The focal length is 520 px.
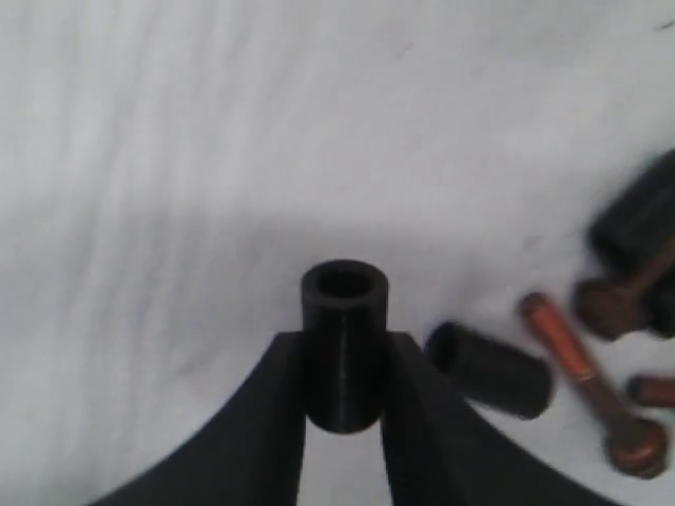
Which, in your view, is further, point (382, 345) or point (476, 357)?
point (476, 357)

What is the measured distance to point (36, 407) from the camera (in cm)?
11.9

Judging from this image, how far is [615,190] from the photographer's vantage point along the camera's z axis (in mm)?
154

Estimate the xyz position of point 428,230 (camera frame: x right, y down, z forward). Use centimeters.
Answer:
(2.4, 0.0, 13.9)

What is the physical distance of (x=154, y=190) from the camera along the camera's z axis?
0.118 m

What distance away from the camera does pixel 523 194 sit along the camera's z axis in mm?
145

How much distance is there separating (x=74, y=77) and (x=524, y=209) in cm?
11.6

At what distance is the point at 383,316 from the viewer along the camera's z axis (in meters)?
0.105

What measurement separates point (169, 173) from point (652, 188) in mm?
128

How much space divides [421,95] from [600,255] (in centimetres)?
7.3

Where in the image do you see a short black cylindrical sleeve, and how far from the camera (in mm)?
(345, 307), 100 mm

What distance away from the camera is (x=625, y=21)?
14.3 cm

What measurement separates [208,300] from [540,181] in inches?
3.75

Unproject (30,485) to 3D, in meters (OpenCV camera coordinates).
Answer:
(-0.071, 0.059, 0.121)

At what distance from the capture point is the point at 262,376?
0.308 ft

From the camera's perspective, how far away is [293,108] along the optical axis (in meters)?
0.123

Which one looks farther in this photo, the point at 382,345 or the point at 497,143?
the point at 497,143
